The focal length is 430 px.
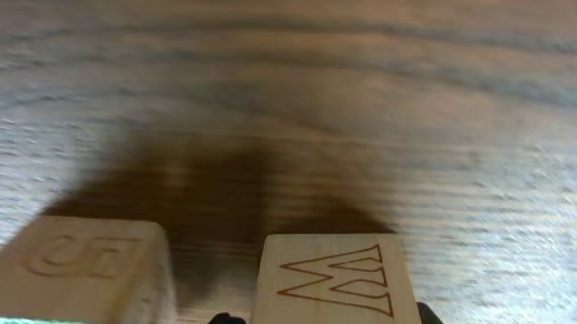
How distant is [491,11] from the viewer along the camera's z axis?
0.238 ft

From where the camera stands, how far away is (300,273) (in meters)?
0.082

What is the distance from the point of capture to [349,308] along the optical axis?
0.074 m

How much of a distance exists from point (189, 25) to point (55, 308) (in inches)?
2.14

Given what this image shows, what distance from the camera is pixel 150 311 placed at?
3.51 inches

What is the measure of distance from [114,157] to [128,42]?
0.079 ft

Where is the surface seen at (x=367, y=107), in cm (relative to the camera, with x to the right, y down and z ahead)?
(1.5, -1.0, 8.1)

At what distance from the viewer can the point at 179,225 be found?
0.096 m

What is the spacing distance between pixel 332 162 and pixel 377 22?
2.8 centimetres

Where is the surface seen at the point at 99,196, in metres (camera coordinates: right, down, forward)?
(-0.041, 0.008, 0.094)

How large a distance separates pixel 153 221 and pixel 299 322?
43 mm

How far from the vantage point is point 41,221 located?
0.310 ft

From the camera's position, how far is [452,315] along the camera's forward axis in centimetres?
10.2

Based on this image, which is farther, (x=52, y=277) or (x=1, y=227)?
(x=1, y=227)

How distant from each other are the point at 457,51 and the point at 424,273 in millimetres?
51

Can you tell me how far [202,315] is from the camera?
0.108 metres

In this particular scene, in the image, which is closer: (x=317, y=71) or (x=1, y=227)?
(x=317, y=71)

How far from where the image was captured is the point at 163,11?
77 millimetres

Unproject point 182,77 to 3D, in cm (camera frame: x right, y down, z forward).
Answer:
(-2.0, -1.6, 8.2)
